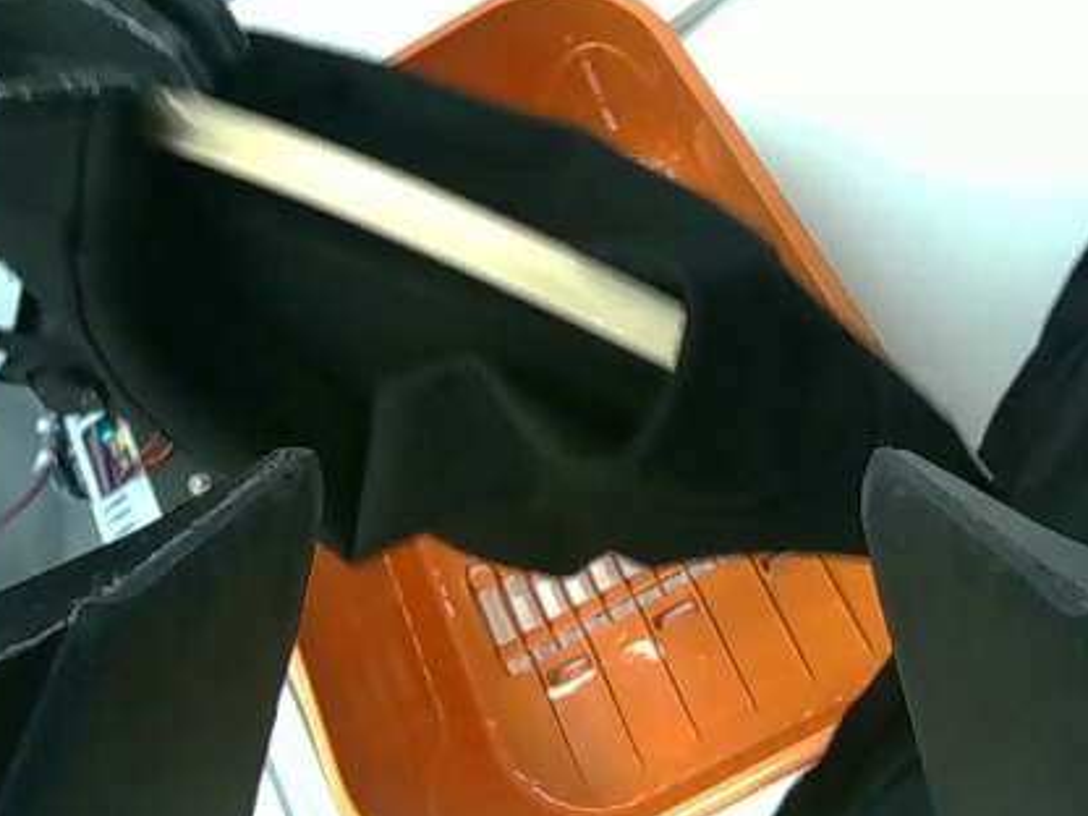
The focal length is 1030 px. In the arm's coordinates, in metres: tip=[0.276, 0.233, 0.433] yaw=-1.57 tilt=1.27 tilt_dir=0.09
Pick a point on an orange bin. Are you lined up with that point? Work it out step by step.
Orange bin: at (519, 728)
Going straight down, the gripper lands at: (815, 670)
Offset right in the picture: about -0.156 m
Offset up in the picture: about -0.025 m
Picture right, in the arm's axes = (cos(yaw), sin(yaw)) = (cos(-1.57), sin(-1.57)) = (0.001, -1.000)
Picture up, in the arm's axes = (-sin(yaw), cos(yaw)) = (1.000, 0.001)
Move = offset right * picture right + offset up * picture up = -0.156 * (0.001, -1.000) + (-0.025) * (1.000, 0.001) = (-0.025, 0.156) m
Target = tip + move = (0.276, 0.233) + (-0.025, 0.156) = (0.251, 0.389) m
Distance to move = sqrt((-0.025)^2 + 0.156^2) = 0.158 m
Lined up (within 0.02 m)? 0.158 >= 0.02, so no
